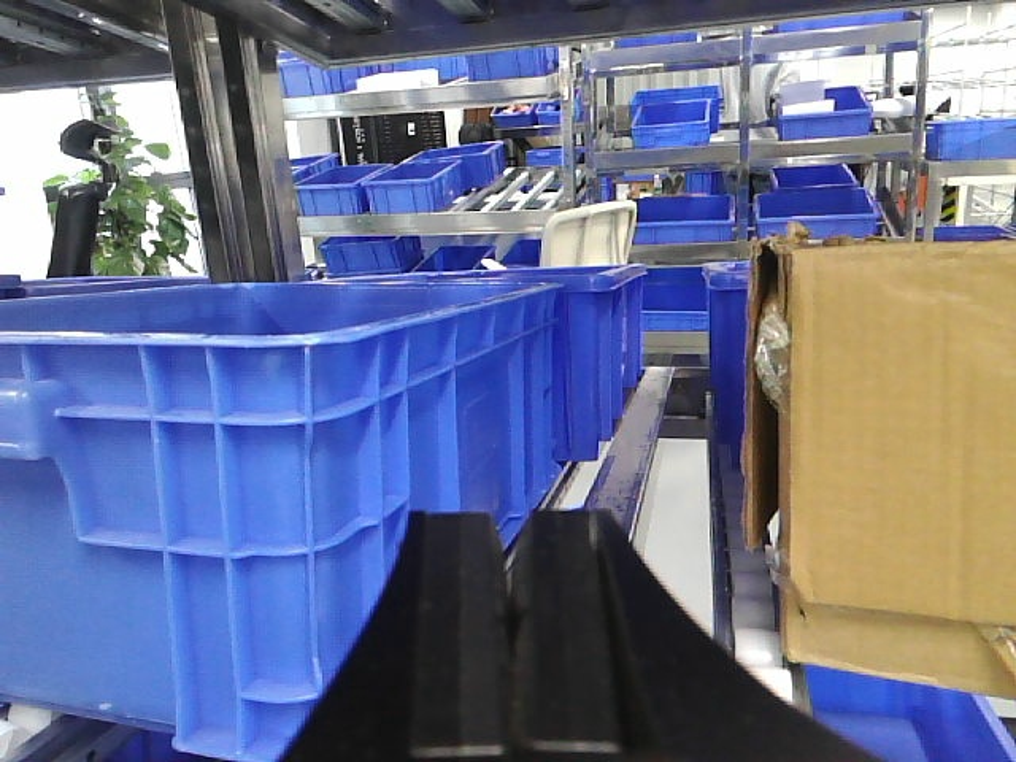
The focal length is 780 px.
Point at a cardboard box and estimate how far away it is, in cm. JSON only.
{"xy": [883, 464], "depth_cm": 32.5}
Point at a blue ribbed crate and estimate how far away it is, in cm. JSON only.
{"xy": [831, 213], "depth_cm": 283.1}
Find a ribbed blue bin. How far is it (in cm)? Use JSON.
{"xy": [219, 451], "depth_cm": 26.8}
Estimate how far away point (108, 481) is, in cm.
29.5
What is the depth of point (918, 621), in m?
0.334
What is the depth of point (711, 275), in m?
0.686
